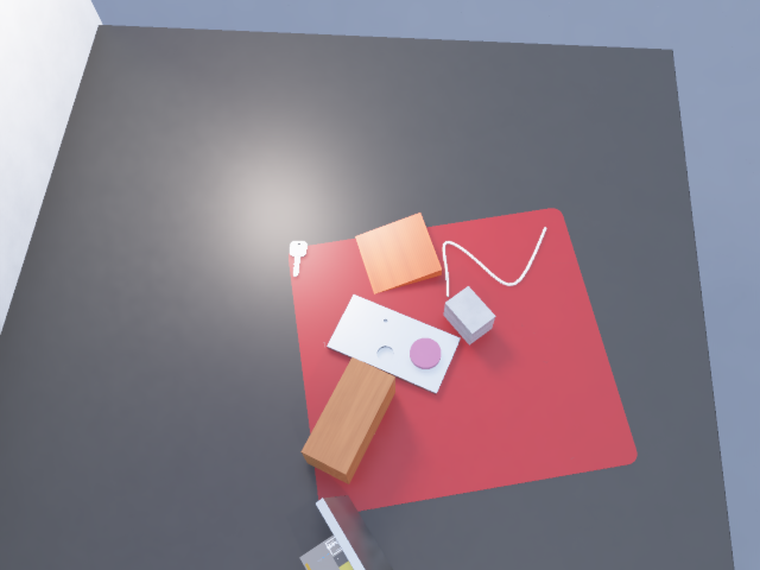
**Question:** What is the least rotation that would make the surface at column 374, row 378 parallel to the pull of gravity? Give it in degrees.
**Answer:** 90

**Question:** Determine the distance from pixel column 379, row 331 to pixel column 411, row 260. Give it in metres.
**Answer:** 0.12

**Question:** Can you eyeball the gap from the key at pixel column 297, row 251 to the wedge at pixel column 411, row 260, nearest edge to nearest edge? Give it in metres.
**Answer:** 0.07

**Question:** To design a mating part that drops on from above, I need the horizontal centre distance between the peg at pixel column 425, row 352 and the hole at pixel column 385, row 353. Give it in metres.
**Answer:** 0.05

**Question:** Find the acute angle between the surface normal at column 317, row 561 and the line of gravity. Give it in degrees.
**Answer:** 0

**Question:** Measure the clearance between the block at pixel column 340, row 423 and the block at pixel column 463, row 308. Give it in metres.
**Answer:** 0.12

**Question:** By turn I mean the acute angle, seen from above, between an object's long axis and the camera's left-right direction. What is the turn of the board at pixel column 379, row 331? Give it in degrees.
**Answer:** 25

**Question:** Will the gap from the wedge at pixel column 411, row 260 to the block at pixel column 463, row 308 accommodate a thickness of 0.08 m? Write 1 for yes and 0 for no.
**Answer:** 0

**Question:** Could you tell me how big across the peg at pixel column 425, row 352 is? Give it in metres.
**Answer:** 0.04

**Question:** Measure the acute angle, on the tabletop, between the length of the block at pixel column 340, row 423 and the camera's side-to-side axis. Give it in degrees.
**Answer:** 64

